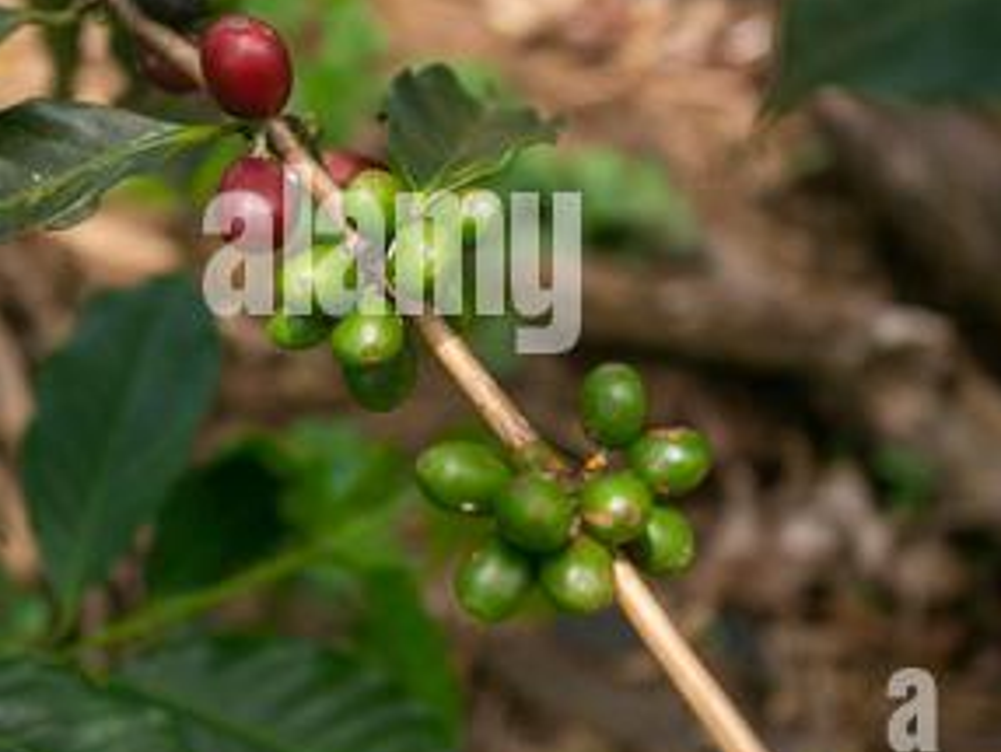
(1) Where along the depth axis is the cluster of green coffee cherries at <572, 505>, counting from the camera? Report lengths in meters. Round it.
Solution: I'd estimate 0.38 m.
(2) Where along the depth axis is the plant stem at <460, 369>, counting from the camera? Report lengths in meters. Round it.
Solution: I'd estimate 0.38 m.
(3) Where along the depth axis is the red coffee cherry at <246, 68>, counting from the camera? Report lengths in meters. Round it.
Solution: I'd estimate 0.40 m.
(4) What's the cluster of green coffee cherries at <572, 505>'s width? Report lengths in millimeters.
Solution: Looks like 42 mm.
